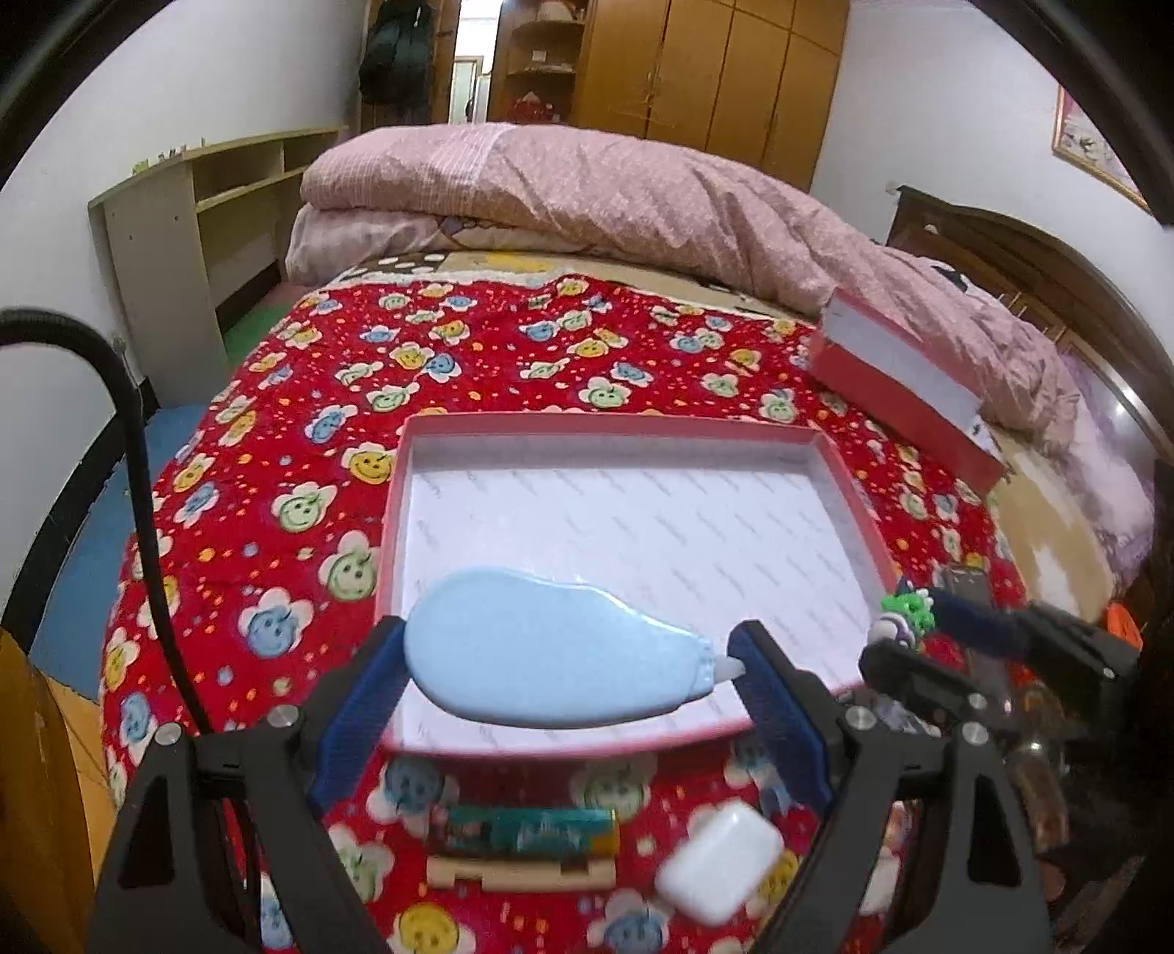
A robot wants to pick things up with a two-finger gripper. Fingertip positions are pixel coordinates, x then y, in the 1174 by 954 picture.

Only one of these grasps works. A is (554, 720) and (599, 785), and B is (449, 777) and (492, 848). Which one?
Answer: A

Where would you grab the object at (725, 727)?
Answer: [[566, 724], [571, 785]]

